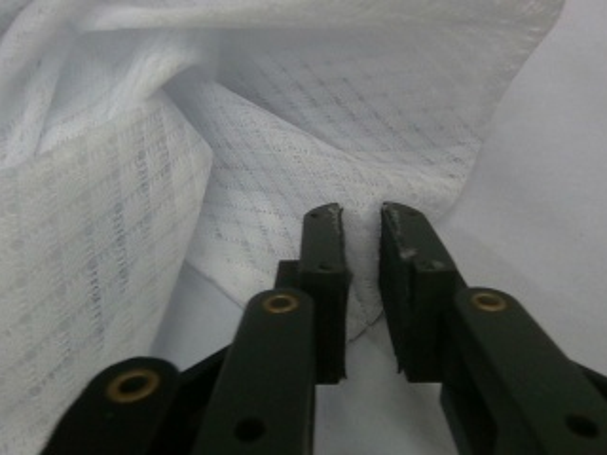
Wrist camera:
[request] Distance from camera: which is greater, the point at (452,179) or the point at (427,311)? Return JSON.
[reply] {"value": "point at (452,179)"}
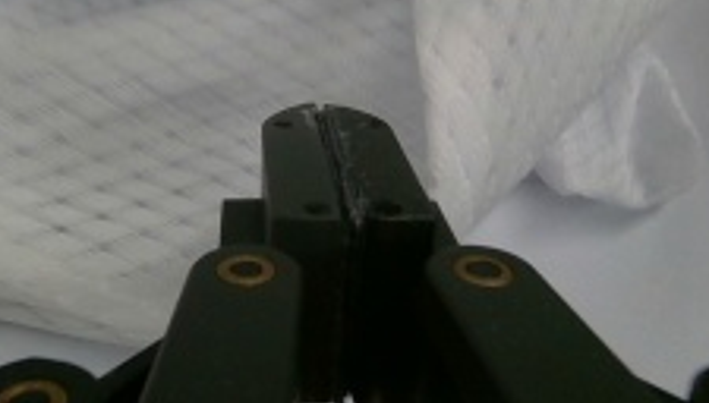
[request] Distance from camera: which is greater, the point at (39,228) or the point at (250,48)? Return JSON.
[reply] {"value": "point at (250,48)"}
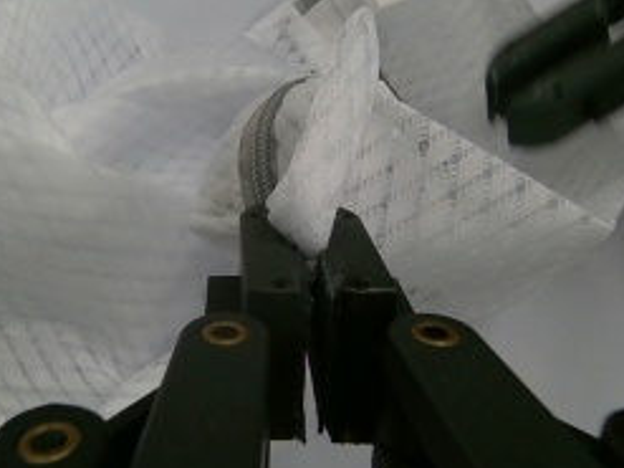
[request] Distance from camera: which is greater, the point at (478,454) or the point at (203,31)? Return JSON.
[reply] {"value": "point at (203,31)"}
